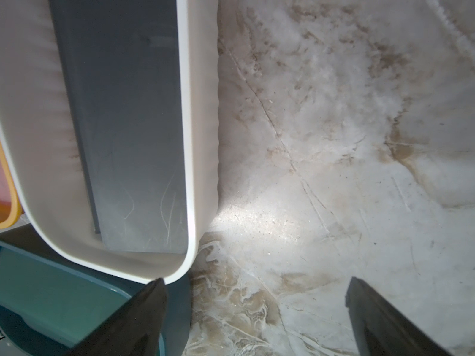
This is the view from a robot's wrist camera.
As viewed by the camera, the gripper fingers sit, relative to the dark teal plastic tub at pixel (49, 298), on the right.
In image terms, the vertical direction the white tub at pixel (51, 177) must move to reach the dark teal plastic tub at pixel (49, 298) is down.
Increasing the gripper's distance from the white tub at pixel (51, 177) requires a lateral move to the right.
